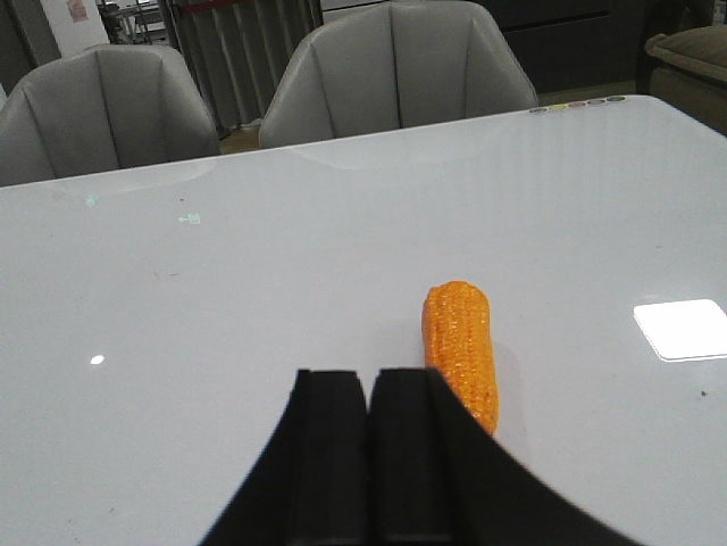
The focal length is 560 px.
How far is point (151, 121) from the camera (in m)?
1.171
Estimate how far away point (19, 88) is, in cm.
116.0
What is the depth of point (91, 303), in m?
0.542
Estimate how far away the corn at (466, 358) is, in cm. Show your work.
Physical size: about 4.1 cm
Endpoints: (425, 363), (493, 356)
Size in the image = sqrt((493 - 425)^2 + (363 - 356)^2) = 68 px
Distance = focal length * physical size / size in the image = 560 * 4.1 / 68 = 33.8 cm
